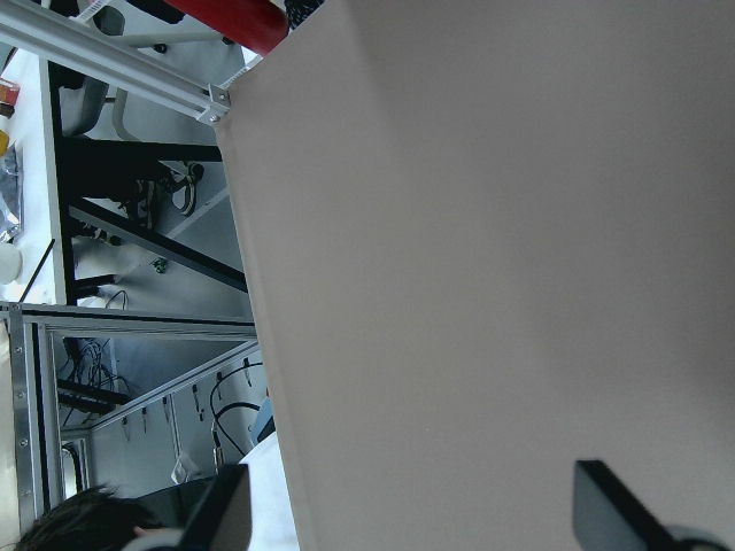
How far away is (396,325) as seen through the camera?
1.569ft

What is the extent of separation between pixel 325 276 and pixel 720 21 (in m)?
0.373

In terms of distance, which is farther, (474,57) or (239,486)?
(474,57)

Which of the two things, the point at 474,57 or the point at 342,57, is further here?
the point at 342,57

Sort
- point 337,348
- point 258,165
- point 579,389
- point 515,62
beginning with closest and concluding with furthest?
point 579,389 < point 515,62 < point 337,348 < point 258,165

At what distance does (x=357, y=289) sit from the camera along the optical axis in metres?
0.508

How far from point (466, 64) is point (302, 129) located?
192 millimetres

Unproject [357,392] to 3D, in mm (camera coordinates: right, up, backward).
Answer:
(-10, -105, -492)

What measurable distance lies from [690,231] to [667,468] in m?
0.151

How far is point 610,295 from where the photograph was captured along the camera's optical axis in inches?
14.66

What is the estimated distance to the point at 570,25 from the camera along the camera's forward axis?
426 mm

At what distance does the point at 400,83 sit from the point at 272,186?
18.1 cm

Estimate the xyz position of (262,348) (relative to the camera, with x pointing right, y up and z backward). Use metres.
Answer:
(-0.112, -0.074, -0.568)

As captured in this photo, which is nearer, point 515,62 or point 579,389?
point 579,389

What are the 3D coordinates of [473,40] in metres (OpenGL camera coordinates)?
(0.093, 0.211, -0.473)

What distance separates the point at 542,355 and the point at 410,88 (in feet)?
0.897

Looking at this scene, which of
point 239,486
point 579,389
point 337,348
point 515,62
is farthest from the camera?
point 337,348

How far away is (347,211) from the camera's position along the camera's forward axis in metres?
0.527

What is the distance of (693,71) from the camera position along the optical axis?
366mm

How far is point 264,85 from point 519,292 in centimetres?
40.3

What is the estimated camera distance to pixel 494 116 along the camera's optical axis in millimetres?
452

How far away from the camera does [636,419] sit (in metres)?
0.343

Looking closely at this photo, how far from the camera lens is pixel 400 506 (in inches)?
17.50
